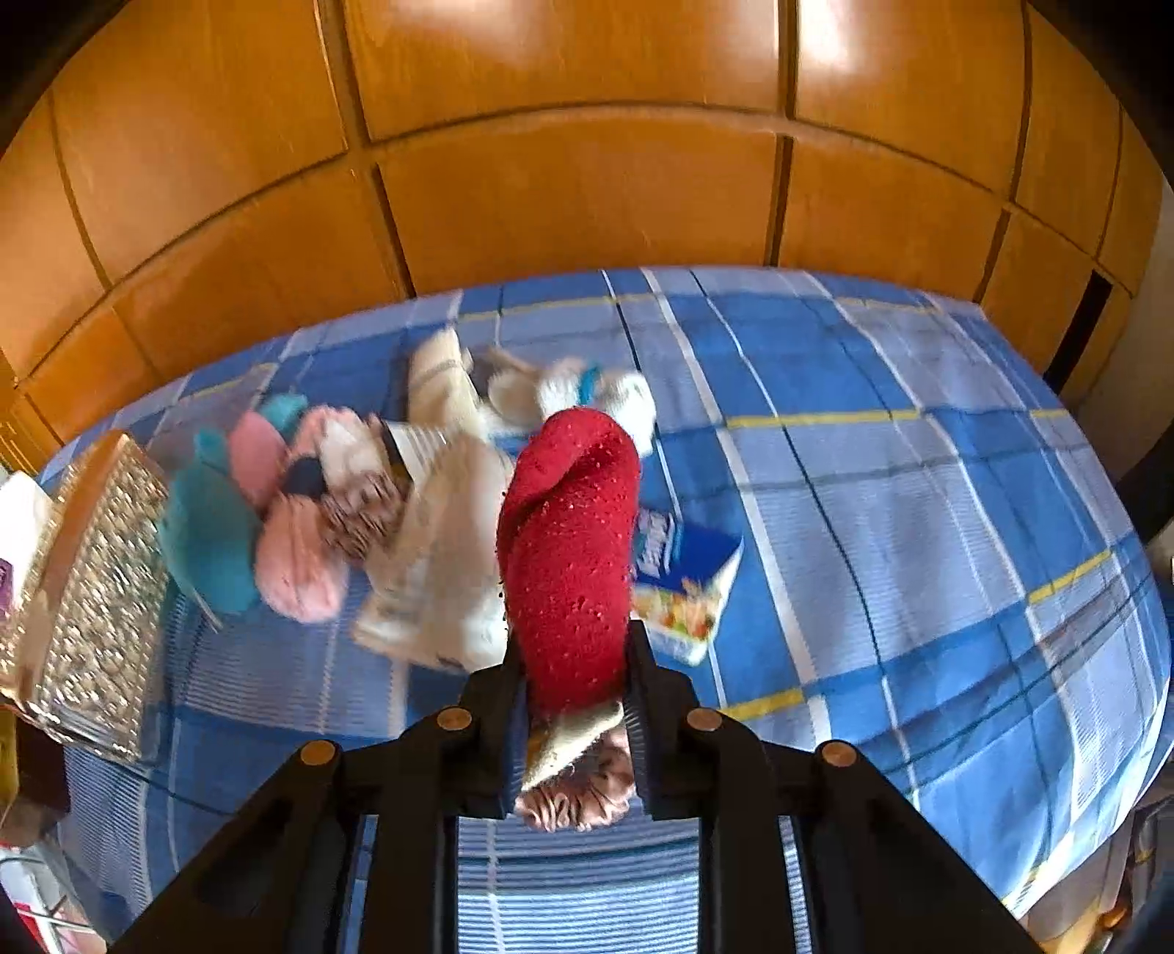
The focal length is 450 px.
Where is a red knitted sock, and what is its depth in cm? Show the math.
Position in the image: (569, 511)
Opposite edges: (553, 714), (575, 408)
Span in the image = sqrt((575 - 553)**2 + (714 - 408)**2) = 307 px
Physical span ~ 7.6 cm
Depth = focal length * physical span / span in the image = 450 * 7.6 / 307 = 11.1 cm
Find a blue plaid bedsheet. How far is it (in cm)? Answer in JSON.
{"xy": [943, 597], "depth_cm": 17.4}
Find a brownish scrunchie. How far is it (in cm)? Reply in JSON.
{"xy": [580, 803], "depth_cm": 13.1}
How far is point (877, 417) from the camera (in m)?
0.25
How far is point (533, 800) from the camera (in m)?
0.13
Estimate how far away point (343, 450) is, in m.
0.20
